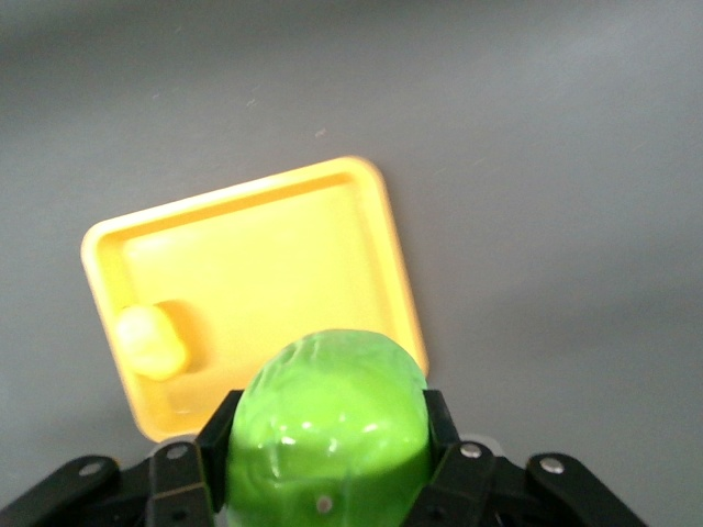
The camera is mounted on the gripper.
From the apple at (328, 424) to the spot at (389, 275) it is 330 mm.
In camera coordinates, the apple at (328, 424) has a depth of 113 mm.
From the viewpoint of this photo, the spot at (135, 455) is 505 mm away.
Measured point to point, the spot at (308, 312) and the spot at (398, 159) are 192 mm apart.
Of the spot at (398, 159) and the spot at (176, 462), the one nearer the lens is the spot at (176, 462).
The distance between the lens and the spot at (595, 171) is 439 mm.
